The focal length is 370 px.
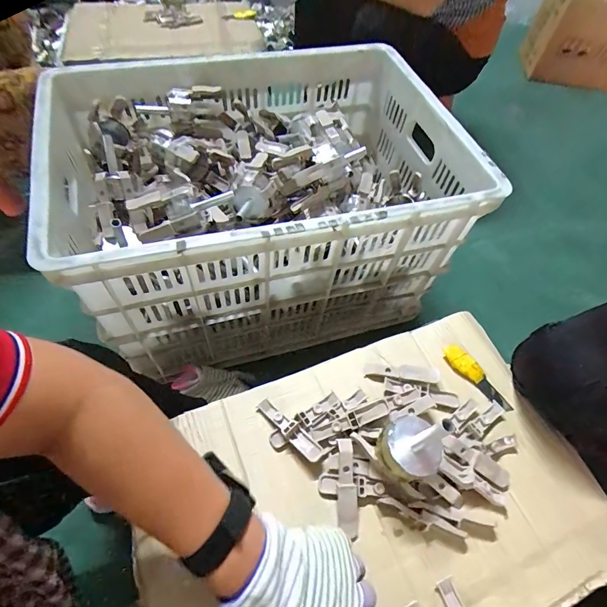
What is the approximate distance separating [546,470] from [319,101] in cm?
83.0

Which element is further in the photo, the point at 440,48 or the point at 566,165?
the point at 566,165

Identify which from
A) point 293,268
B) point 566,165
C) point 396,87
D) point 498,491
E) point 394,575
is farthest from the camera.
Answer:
point 566,165

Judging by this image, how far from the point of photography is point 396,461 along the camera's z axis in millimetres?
388

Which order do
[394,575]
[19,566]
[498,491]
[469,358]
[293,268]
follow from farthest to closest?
[293,268] → [469,358] → [498,491] → [394,575] → [19,566]

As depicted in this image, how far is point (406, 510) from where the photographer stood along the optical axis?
413 millimetres

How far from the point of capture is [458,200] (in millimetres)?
555

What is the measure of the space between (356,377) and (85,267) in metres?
0.368

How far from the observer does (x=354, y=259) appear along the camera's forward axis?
630 millimetres

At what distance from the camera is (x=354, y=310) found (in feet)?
2.572

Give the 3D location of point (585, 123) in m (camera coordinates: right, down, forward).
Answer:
(1.028, -0.655, 1.356)

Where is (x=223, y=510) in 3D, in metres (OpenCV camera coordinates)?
(-0.063, 0.163, 0.294)

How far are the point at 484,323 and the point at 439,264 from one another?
1.293ft

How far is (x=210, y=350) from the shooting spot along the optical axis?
29.45 inches

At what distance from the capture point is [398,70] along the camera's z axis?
0.788 m

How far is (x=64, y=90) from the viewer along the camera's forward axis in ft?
2.124

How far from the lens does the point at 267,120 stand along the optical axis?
0.809 metres

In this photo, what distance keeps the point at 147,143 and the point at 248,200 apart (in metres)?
0.271

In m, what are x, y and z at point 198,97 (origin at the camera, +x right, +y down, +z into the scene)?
(-0.199, -0.390, 0.704)

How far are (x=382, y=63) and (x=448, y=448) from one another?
2.521ft

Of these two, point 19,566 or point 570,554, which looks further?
point 570,554

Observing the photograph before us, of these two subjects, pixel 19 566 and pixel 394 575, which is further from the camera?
pixel 394 575

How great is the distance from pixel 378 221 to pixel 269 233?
160 millimetres
